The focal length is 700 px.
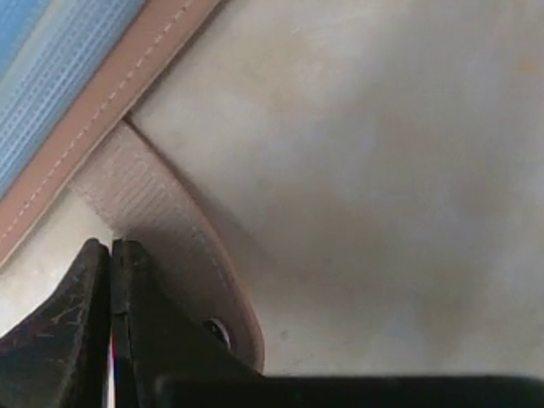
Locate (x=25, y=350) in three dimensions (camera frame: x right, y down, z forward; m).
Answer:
(-0.031, 0.018, 0.084)

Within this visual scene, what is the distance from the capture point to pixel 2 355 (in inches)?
3.25

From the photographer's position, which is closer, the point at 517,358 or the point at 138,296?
the point at 138,296

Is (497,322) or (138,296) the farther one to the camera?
(497,322)

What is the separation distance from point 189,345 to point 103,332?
0.040ft

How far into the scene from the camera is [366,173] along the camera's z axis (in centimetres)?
12.8

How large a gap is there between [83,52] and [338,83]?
0.153 ft

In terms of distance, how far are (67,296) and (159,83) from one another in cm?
4.9

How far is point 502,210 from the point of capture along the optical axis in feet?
0.400

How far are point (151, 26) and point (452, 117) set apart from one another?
0.054 metres

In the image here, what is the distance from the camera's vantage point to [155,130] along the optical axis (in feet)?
0.458

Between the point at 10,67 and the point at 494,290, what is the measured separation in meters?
0.094

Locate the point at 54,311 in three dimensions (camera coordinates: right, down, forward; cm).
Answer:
(-3.2, 1.6, 10.0)

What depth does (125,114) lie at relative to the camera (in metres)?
0.140

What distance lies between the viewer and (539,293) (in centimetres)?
12.4

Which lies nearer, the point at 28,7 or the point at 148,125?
the point at 28,7

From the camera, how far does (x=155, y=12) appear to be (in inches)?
4.90

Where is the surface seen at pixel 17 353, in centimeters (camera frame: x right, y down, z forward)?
(-3.1, 1.9, 8.4)

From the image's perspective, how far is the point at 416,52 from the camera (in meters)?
0.119

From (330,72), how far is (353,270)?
0.036m

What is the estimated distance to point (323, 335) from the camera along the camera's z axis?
0.140 m
